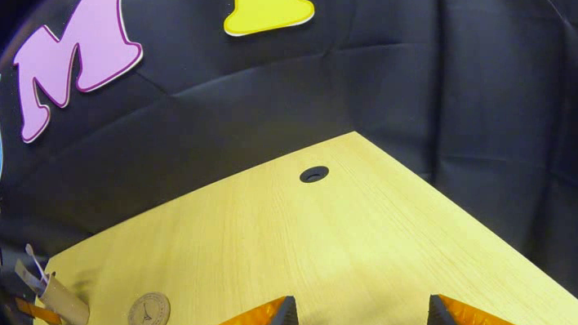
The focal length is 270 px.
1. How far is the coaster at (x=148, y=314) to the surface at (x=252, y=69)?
481 millimetres
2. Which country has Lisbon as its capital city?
Portugal
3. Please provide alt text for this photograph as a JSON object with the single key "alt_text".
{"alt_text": "A light wooden tabletop in front of a black curtain decorated with a pink letter M and part of a yellow shape, with a cup of utensils and a round disc at the lower left and orange and black gripper fingers at the bottom edge."}
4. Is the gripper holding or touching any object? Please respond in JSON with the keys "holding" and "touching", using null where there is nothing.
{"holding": null, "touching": null}
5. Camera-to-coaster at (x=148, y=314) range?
255 millimetres
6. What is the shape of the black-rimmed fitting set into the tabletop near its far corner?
The fitting is round, appearing as an oval from this angle.
